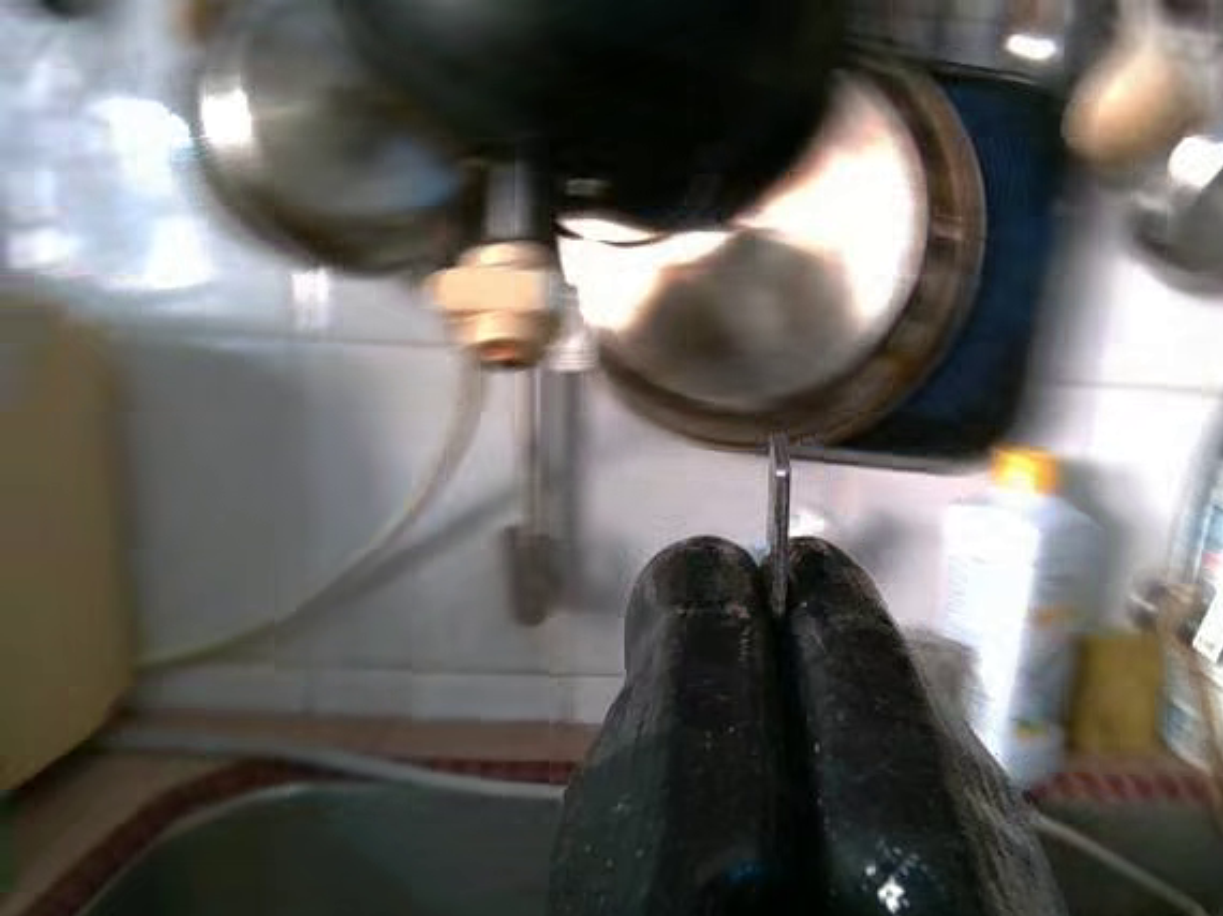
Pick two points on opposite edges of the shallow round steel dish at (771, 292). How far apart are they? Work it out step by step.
Physical span ≈ 25.6 cm
Endpoints: (612, 377), (980, 182)
Span in the image = √((980 - 612)² + (377 - 182)²) = 416 px
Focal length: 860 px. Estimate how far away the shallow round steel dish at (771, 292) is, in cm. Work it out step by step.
Distance = focal length × physical span / span in the image = 860 × 25.6 / 416 = 52.9 cm
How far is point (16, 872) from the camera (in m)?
0.426
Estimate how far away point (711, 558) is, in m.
0.091
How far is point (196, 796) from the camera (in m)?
0.513
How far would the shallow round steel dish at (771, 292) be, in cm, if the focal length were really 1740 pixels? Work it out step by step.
Distance = focal length × physical span / span in the image = 1740 × 25.6 / 416 = 107.1 cm
